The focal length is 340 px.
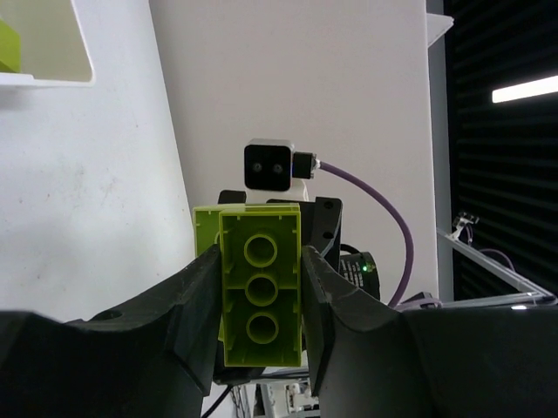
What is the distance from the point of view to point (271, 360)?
0.451ft

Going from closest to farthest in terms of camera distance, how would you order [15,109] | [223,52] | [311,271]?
[311,271] → [15,109] → [223,52]

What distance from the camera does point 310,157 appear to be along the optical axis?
0.295 m

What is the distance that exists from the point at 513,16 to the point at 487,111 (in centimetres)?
79.4

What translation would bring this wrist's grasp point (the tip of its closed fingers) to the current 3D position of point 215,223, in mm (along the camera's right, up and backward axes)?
(-32, 11, -50)

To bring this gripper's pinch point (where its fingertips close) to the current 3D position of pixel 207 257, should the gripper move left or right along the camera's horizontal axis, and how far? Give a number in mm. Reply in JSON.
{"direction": "left", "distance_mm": 21}

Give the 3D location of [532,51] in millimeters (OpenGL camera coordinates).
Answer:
(1957, 1263, -2630)

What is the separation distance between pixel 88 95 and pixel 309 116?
0.446 m

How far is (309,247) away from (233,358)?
55mm

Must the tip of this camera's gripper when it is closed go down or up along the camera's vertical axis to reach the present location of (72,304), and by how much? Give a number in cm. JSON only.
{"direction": "down", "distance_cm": 6.8}

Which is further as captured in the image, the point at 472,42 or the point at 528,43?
the point at 472,42

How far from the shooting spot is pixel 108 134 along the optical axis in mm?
420

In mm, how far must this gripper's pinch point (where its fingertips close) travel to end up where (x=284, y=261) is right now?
14

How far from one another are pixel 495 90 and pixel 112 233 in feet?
11.742

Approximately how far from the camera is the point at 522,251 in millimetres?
3066

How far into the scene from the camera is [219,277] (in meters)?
0.129

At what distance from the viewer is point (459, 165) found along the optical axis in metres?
3.785

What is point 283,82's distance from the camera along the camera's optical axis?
0.707 m

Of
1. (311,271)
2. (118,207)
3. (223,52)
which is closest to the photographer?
(311,271)

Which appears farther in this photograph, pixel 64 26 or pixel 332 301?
pixel 64 26

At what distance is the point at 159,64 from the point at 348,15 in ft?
1.267

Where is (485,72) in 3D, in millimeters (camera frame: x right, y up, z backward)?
(1900, 1314, -3138)

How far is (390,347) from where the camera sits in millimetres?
44

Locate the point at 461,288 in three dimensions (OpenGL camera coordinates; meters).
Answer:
(2.138, -0.887, -4.006)

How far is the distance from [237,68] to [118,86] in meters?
0.298

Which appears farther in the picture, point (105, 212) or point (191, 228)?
point (191, 228)

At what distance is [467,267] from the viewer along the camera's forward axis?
12.588 feet
